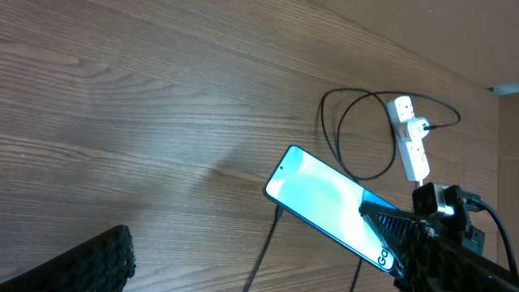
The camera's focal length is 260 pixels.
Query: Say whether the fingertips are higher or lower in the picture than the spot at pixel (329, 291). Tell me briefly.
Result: In the picture, the fingertips appear higher than the spot at pixel (329, 291).
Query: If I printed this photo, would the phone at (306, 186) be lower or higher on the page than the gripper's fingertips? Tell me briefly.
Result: The phone at (306, 186) is higher in the photo.
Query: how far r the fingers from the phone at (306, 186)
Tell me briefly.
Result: Looks like 20.7 cm.
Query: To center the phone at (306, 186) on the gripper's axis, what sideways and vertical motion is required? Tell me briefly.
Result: Move 5.2 cm right and 9.8 cm down.
